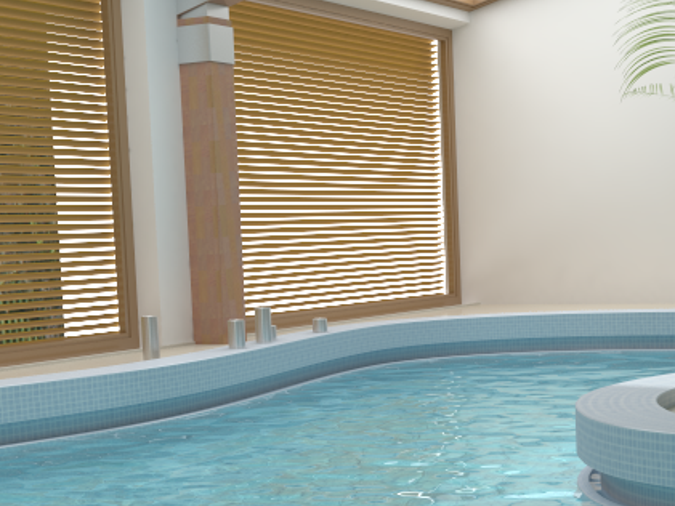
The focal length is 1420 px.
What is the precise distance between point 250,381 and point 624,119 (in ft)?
20.9

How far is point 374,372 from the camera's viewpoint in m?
11.2

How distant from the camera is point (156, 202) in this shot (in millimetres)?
11113

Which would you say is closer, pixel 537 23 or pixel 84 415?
pixel 84 415

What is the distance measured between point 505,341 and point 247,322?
225 centimetres

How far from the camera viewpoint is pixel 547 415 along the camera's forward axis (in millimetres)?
8183

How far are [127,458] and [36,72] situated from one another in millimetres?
4334

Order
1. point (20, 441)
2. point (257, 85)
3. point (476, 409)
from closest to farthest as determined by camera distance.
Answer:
point (20, 441)
point (476, 409)
point (257, 85)

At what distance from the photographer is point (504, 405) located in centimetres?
872

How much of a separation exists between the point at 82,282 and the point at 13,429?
3149 millimetres

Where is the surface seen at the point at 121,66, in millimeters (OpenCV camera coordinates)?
(-1626, -1408, 11178)

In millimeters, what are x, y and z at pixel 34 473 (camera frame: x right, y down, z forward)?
(-1453, 1067, 6986)

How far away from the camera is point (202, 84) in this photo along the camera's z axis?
11.3m

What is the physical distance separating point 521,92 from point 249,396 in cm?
659

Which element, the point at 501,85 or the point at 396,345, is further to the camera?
the point at 501,85

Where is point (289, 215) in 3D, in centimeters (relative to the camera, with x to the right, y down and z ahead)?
(-44, -35, 1345)

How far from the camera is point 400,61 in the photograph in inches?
601

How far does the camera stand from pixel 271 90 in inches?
520

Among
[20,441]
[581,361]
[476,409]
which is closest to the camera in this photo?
[20,441]

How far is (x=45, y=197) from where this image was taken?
425 inches

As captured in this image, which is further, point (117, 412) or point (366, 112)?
point (366, 112)

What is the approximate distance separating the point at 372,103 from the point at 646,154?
286 centimetres

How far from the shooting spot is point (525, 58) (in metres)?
15.2
